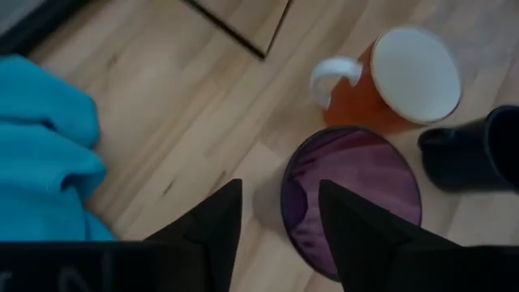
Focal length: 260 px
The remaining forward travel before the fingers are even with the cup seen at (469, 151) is 0.173 m.
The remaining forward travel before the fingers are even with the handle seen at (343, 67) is 0.150 m.
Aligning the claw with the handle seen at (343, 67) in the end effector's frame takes 0.063 m to the right and 0.043 m up.
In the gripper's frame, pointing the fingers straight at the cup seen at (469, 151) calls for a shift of 0.218 m to the right and 0.045 m down.
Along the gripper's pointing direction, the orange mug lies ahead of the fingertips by 0.130 m.
